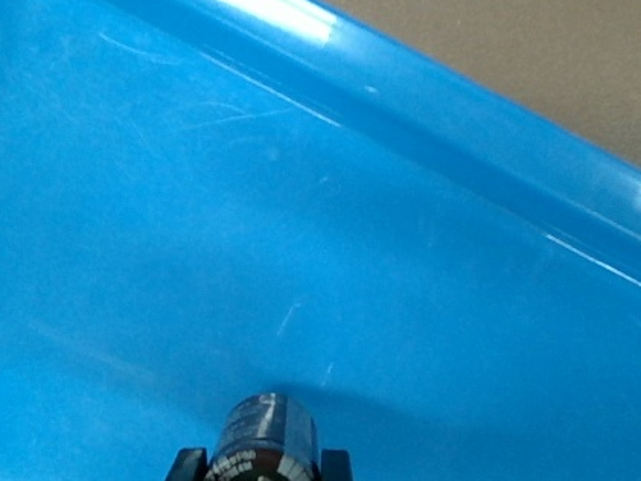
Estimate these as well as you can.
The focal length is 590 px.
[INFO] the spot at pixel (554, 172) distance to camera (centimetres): 14
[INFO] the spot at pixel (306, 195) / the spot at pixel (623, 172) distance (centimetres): 8
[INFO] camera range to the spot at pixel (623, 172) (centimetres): 14
